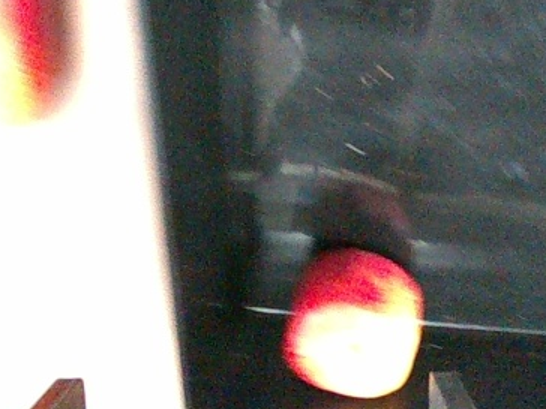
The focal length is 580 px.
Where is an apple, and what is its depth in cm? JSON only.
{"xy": [351, 333], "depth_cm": 28.9}
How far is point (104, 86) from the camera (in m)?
0.300
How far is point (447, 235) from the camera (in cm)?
32.4
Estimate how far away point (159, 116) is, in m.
0.210
